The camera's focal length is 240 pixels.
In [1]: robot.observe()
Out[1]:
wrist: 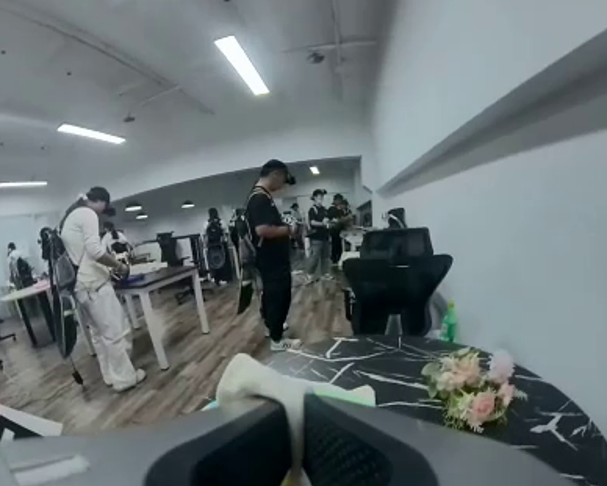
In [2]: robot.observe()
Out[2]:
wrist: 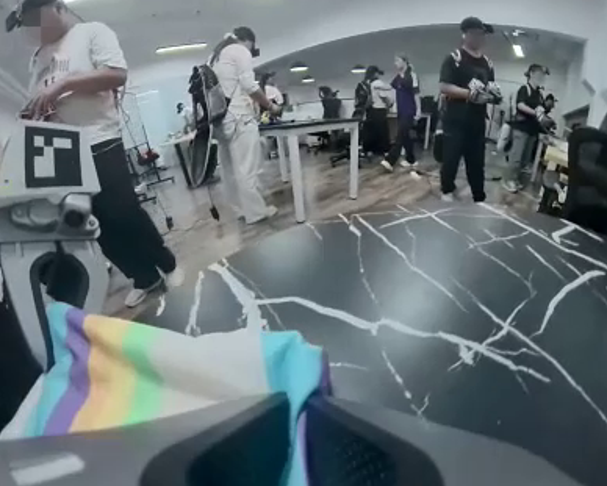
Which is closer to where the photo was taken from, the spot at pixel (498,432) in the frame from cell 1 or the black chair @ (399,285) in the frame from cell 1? The spot at pixel (498,432) in the frame from cell 1.
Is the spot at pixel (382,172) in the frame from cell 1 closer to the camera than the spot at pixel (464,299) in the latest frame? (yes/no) No.
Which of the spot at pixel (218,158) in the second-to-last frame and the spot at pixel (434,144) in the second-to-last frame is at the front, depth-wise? The spot at pixel (434,144) in the second-to-last frame.
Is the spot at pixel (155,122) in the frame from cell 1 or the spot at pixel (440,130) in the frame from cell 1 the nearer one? The spot at pixel (440,130) in the frame from cell 1.
